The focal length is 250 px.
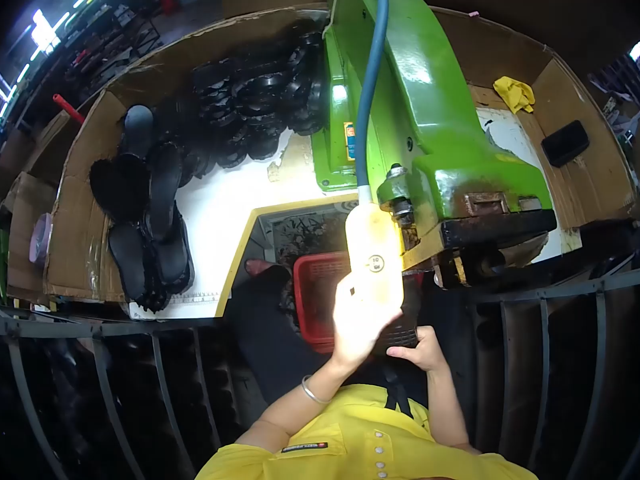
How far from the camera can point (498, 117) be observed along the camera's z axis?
1.693ft

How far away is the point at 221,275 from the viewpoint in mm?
450

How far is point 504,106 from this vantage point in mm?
526

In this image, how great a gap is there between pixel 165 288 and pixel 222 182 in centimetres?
25.4

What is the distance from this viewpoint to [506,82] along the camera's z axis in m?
0.478

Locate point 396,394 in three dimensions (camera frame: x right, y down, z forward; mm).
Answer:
(149, 309, 404)

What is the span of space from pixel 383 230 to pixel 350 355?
0.213 metres

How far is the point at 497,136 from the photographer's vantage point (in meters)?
0.494

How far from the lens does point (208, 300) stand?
17.36 inches

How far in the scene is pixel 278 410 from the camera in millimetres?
331

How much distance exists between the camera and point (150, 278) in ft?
1.293

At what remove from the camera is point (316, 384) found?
323 mm

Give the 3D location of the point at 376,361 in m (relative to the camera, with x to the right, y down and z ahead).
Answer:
(0.144, 0.318, 0.575)

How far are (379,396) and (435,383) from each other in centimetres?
11.0

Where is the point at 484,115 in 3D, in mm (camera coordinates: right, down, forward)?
(459, -357, 515)
